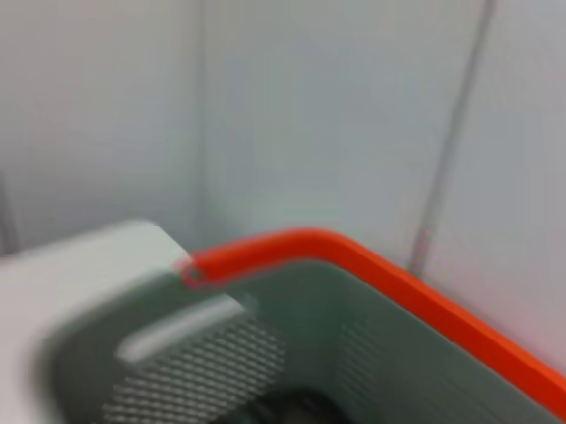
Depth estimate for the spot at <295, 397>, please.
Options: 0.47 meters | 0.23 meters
0.47 meters
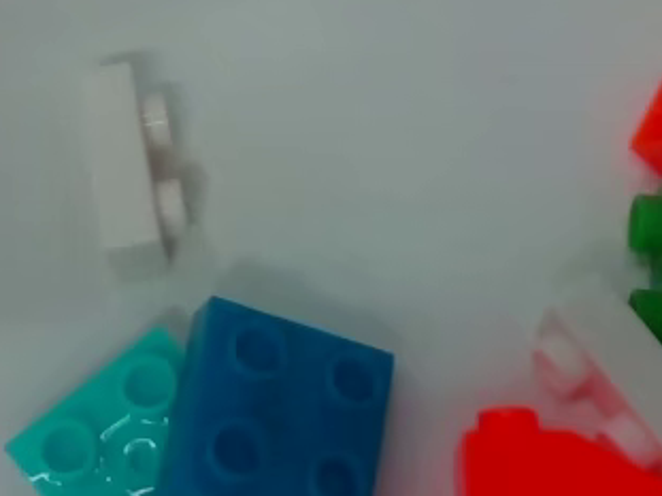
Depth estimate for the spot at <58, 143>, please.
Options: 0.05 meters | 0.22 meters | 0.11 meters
0.22 meters
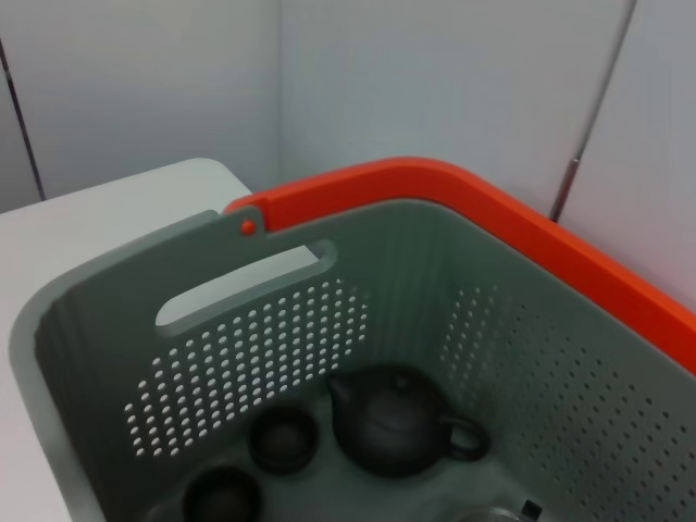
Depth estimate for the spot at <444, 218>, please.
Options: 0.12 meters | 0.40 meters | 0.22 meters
0.40 meters
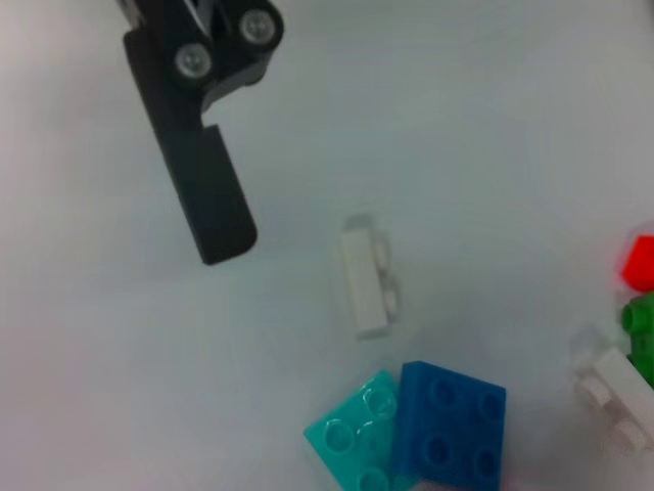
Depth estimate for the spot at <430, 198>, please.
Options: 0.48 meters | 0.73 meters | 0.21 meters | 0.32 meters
0.21 meters
